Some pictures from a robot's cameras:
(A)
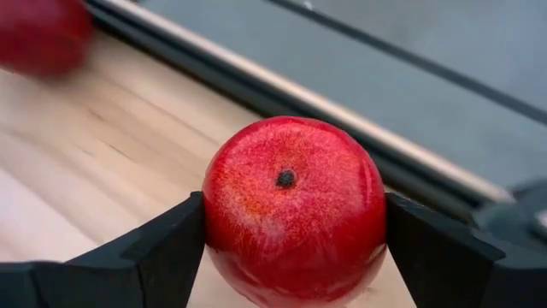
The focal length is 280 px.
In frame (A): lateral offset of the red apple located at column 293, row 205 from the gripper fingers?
0.4 centimetres left.

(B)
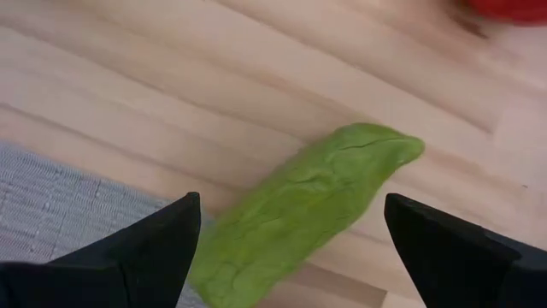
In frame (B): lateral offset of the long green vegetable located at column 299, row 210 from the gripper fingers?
0.3 centimetres right.

